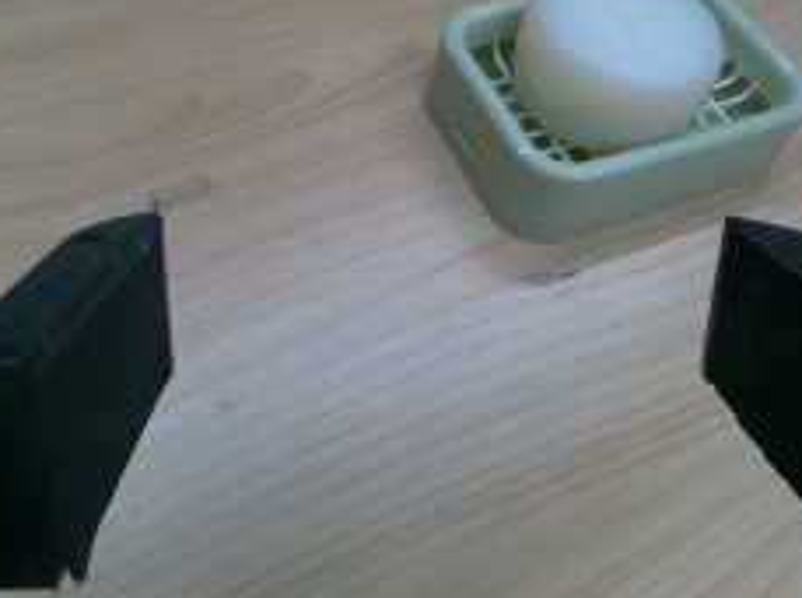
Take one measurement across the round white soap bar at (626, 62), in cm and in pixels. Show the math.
Physical size ≈ 6.4 cm
Opposite edges: (518, 26), (711, 90)
Apparent size = sqrt((711 - 518)^2 + (90 - 26)^2) = 203 px
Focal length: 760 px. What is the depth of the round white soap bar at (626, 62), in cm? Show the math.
Depth = focal length * physical size / apparent size = 760 * 6.4 / 203 = 24.0 cm
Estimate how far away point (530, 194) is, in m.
0.242
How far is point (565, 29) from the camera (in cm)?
24.2
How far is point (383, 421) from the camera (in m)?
0.215
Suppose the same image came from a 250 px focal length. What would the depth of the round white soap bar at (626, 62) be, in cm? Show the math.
Depth = focal length * physical size / apparent size = 250 * 6.4 / 203 = 7.9 cm
